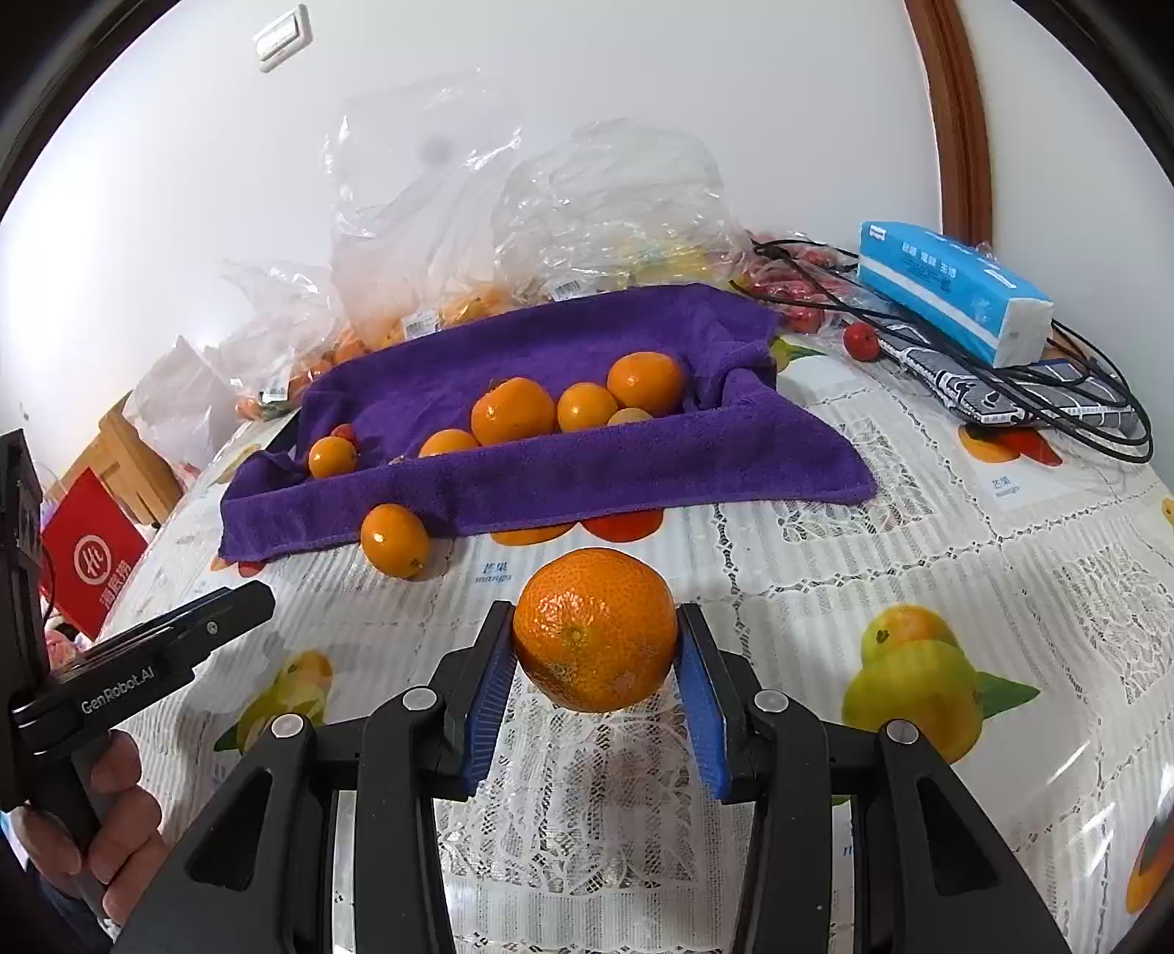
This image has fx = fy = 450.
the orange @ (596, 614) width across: 0.040 m
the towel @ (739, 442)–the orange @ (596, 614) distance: 0.108 m
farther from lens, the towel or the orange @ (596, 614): the towel
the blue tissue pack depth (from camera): 0.226 m
